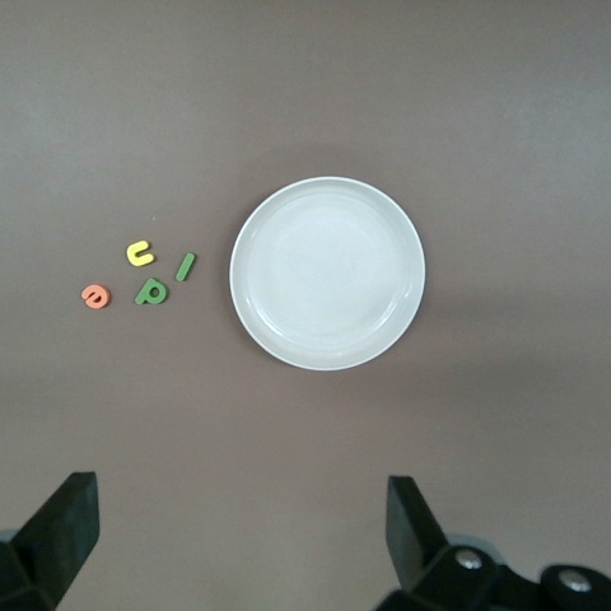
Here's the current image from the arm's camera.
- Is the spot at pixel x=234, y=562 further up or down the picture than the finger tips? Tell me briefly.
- The spot at pixel x=234, y=562 is further down in the picture.
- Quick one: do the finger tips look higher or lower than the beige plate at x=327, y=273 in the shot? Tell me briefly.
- The finger tips are lower in the shot.
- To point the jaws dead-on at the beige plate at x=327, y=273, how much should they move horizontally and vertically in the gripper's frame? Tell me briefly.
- Go 6.5 cm to the right and 5.4 cm up.
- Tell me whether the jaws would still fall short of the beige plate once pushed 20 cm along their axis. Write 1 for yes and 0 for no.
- 1
